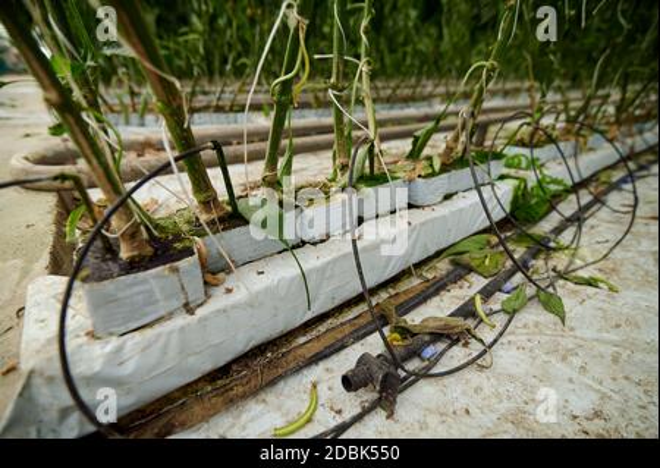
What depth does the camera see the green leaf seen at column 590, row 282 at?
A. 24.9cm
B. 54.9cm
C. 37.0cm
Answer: B.
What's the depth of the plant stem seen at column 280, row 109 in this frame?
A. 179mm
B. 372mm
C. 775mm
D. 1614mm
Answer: B.
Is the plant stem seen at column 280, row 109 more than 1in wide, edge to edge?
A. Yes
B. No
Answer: B.
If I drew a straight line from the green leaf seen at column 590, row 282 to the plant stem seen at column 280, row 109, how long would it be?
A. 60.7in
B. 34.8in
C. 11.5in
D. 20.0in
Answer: D.
